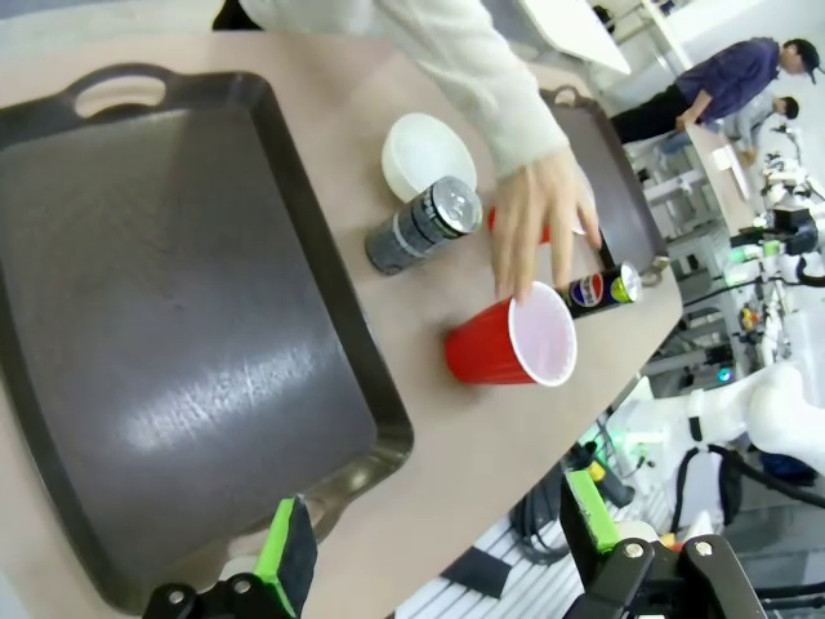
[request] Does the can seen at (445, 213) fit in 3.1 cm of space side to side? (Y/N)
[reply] N
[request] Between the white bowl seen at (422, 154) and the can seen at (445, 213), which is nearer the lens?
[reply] the can
